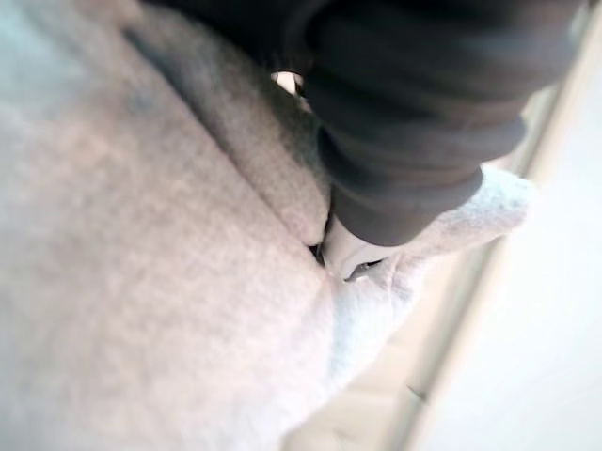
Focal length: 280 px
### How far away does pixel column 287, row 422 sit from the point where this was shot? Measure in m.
About 0.091 m.

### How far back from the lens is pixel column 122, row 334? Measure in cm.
Roughly 6.3 cm from the viewpoint.

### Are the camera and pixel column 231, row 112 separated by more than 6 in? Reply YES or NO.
NO

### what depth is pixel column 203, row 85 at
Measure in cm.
About 6.8 cm.

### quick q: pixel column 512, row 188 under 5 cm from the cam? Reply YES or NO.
NO

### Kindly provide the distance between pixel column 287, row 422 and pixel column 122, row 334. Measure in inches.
About 2.3 in apart.

